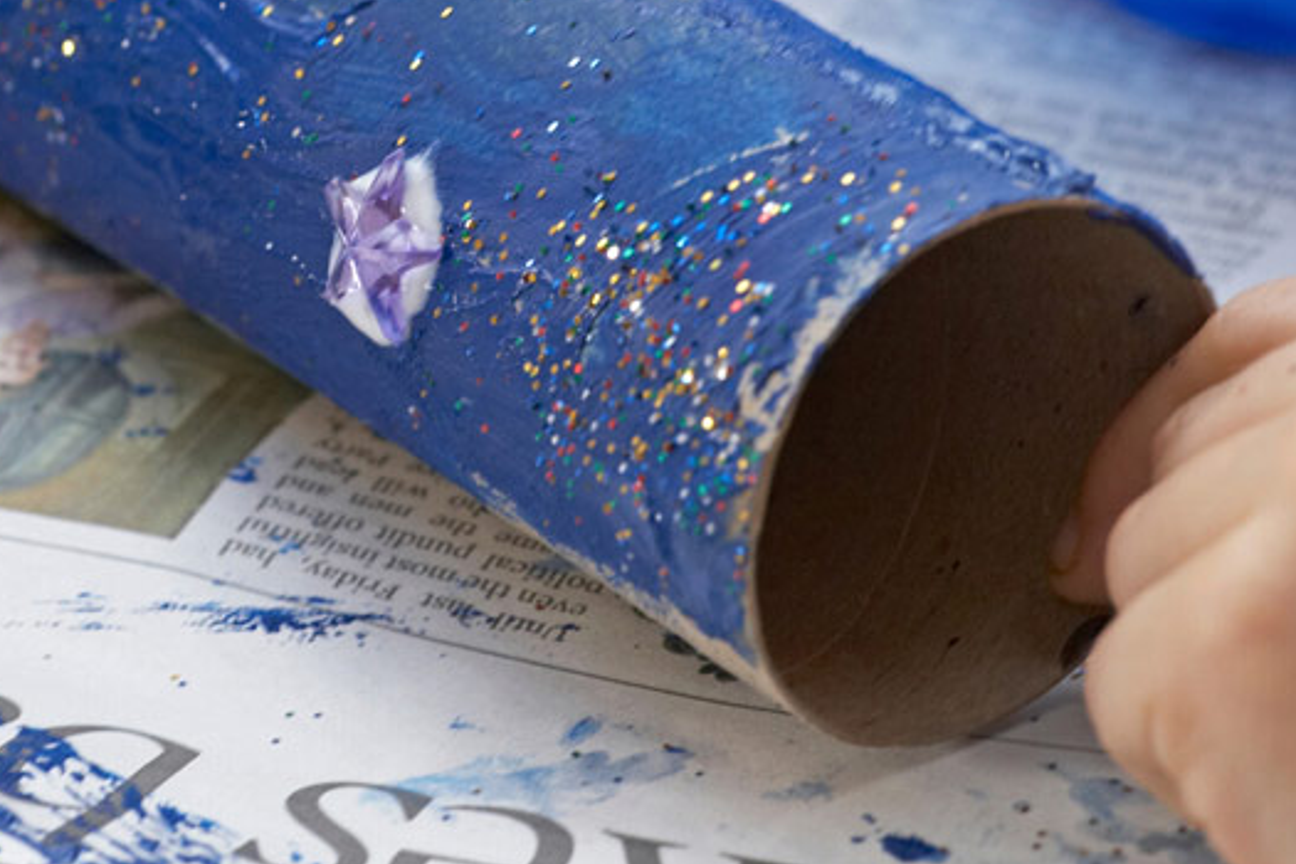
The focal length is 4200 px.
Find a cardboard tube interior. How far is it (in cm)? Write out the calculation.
Position in the image: (956, 472)
Endpoints: (828, 729), (1089, 206)
Size in the image = √((1089 − 828)² + (729 − 206)²) = 585 px
Actual size ≈ 4.4 cm
Depth = focal length × actual size / size in the image = 4200 × 4.4 / 585 = 31.6 cm
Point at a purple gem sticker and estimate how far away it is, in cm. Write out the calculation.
Position in the image: (383, 245)
Endpoints: (373, 339), (396, 151)
Size in the image = √((396 − 373)² + (339 − 151)²) = 189 px
Actual size ≈ 1.4 cm
Depth = focal length × actual size / size in the image = 4200 × 1.4 / 189 = 31.1 cm
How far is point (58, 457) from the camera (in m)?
0.351
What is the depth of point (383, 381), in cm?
32.6
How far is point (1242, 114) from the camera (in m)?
0.389
